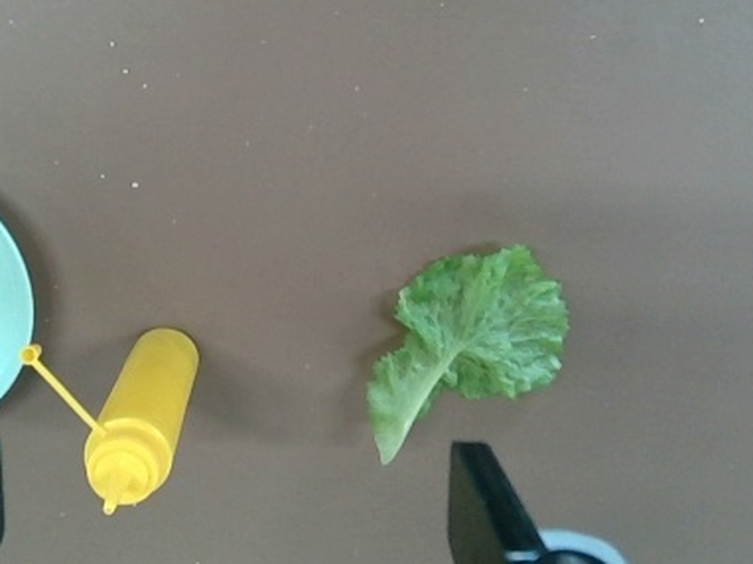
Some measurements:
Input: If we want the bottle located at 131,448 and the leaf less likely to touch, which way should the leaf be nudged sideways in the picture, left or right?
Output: right
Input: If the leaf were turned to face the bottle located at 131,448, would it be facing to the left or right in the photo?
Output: left
